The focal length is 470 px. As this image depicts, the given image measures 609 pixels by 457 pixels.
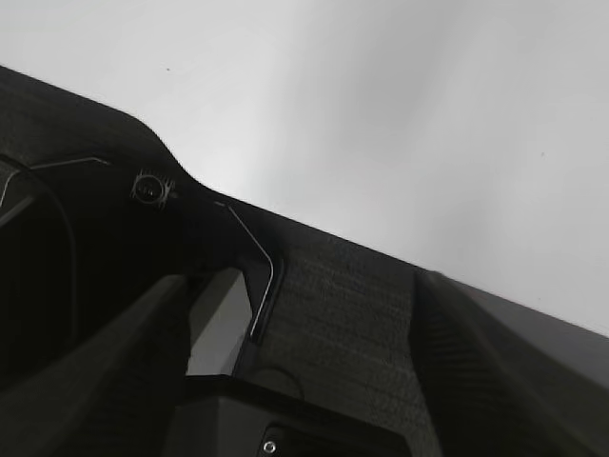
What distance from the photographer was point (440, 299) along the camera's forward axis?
0.330 ft

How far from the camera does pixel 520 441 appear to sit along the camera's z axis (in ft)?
0.218

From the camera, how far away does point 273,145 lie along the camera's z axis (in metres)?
0.278

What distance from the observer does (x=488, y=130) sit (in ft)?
0.889

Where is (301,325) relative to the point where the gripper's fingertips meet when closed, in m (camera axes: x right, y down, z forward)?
(-0.012, 0.235, 0.947)

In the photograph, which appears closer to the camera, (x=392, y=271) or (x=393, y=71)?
(x=393, y=71)

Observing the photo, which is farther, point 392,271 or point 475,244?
point 392,271

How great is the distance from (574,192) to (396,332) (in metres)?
0.838

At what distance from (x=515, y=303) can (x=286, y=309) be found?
81.5cm

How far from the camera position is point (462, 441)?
90mm

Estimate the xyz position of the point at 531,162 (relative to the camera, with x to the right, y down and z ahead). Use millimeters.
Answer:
(130, -28, 272)

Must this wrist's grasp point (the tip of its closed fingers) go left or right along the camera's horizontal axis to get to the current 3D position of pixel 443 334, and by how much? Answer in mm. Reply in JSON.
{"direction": "right", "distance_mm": 30}

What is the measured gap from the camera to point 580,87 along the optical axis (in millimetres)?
265

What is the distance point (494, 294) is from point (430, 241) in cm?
5.0

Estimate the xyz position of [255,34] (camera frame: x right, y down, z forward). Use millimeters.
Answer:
(-29, -101, 270)

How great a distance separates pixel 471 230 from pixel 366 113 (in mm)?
93

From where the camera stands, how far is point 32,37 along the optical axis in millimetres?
276

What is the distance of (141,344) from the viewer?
0.088 meters

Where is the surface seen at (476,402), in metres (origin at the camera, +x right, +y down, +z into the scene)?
(0.030, 0.033, 0.082)

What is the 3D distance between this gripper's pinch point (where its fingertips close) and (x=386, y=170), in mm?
170

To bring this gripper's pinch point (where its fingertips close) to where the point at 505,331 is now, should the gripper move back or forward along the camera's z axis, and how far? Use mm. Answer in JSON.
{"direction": "back", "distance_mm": 31}

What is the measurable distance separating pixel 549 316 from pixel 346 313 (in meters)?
0.793

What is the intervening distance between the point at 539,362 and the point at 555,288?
0.756 ft

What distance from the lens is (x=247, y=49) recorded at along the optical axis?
0.889 ft

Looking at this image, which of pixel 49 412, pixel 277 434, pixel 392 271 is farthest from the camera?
pixel 392 271

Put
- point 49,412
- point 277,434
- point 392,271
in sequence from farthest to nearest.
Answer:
1. point 392,271
2. point 277,434
3. point 49,412
